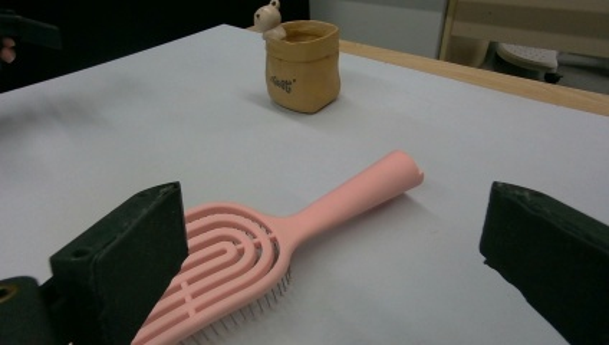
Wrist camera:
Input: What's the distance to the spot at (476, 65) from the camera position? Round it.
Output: I'd estimate 169 centimeters.
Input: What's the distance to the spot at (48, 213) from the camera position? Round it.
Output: I'd estimate 25 centimeters.
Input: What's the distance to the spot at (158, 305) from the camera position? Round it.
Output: I'd estimate 15 centimeters.
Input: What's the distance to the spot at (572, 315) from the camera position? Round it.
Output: I'd estimate 6 centimeters.
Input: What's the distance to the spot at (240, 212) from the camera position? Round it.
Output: I'd estimate 19 centimeters.
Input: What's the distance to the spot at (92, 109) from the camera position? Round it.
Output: I'd estimate 40 centimeters.
